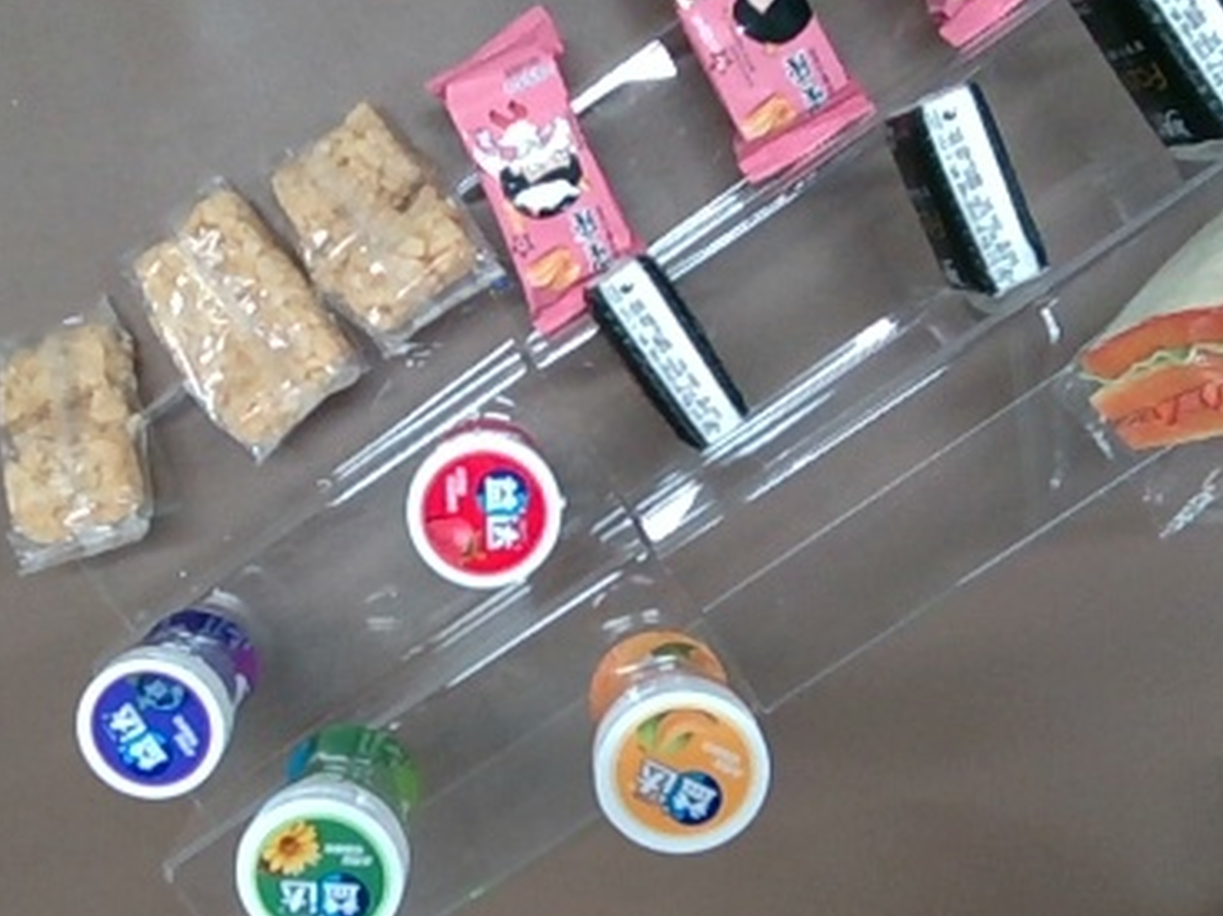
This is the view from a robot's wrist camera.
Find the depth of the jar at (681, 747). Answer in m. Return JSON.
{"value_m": 0.402}
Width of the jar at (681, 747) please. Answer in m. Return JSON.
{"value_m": 0.053}
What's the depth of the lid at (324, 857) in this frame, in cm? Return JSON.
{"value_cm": 41.7}
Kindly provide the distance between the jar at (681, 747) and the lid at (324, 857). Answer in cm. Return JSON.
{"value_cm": 12.0}
